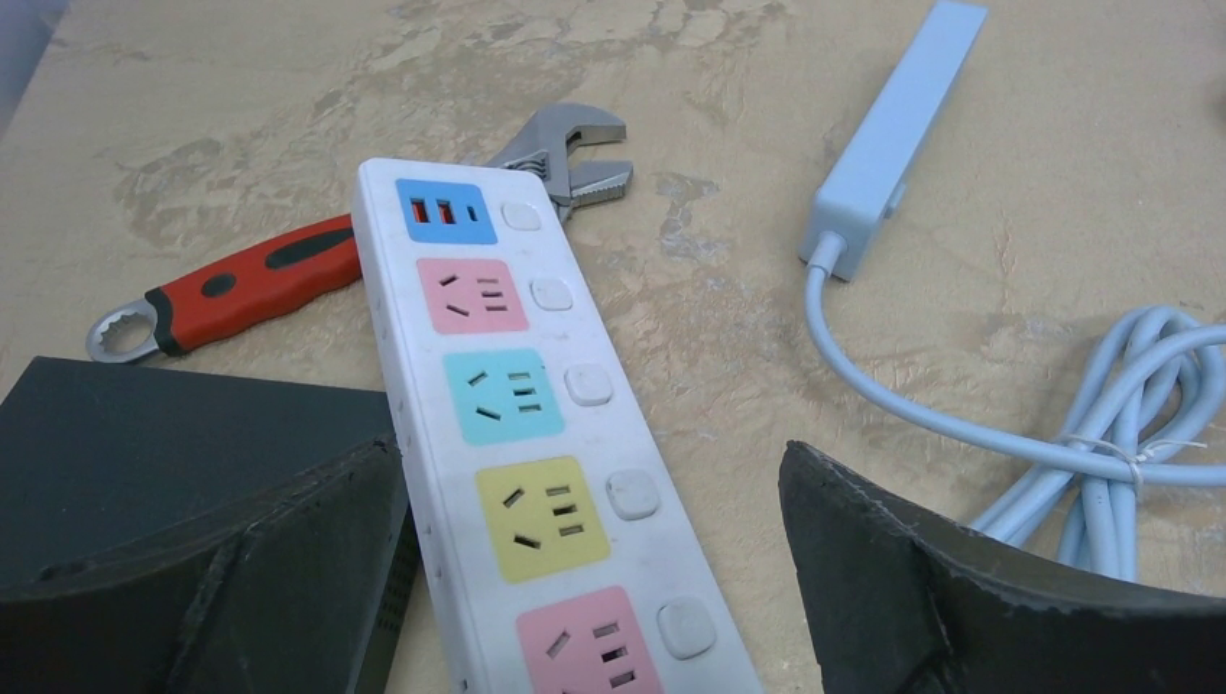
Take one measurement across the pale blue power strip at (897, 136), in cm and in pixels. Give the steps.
Physical span: about 2.8 cm
Edge pixels: (866, 117), (920, 150)
Span in the image = sqrt((920 - 866)^2 + (150 - 117)^2) = 63 px
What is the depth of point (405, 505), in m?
0.203
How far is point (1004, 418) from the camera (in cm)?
24.5
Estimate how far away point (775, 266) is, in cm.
28.5
